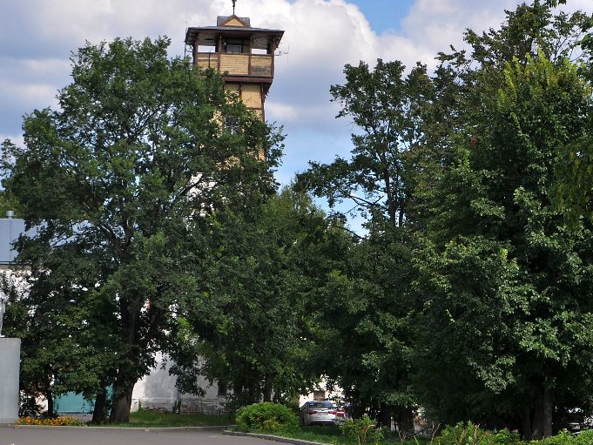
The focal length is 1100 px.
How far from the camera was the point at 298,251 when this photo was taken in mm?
47920

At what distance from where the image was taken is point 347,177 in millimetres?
44768

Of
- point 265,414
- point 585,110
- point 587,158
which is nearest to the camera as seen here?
point 587,158

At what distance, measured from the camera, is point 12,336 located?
4599 cm

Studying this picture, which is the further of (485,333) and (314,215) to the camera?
(314,215)

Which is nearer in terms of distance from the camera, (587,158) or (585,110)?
(587,158)

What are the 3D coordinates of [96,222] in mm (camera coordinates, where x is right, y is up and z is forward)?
(-8348, 0, 45763)

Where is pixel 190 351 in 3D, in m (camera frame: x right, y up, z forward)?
(-4.78, -5.80, 49.61)

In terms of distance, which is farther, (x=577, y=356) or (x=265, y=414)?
(x=265, y=414)

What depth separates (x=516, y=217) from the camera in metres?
25.5

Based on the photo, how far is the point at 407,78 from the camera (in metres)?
44.4

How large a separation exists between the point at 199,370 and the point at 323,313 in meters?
14.3

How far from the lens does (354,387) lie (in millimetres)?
39385

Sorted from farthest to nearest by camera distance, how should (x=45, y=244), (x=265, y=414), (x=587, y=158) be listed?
(x=45, y=244) > (x=265, y=414) > (x=587, y=158)

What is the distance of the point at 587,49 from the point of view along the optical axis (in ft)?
72.4

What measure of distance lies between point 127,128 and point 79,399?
1172 inches

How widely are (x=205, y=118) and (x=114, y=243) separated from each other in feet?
22.0

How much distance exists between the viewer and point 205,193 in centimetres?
4796

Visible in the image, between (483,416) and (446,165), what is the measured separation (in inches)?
347

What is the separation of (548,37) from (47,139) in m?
21.2

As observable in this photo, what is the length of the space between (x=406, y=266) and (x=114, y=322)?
1545 centimetres

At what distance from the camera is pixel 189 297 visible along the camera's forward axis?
44.7 m

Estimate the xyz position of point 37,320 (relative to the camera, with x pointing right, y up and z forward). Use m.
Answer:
(-11.06, -4.17, 46.94)
